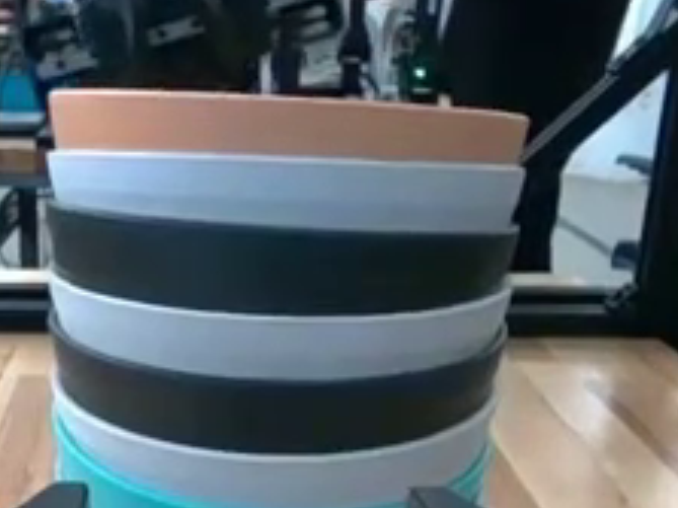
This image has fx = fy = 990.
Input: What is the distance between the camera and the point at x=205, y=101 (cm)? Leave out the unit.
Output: 24.5
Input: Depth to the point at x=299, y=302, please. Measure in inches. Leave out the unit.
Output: 9.9
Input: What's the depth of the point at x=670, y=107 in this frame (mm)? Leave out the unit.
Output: 771
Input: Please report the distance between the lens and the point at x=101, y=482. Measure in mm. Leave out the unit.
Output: 269
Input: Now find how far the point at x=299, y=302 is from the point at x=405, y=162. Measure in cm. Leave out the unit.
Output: 4.4
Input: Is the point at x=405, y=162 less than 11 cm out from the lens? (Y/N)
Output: N.
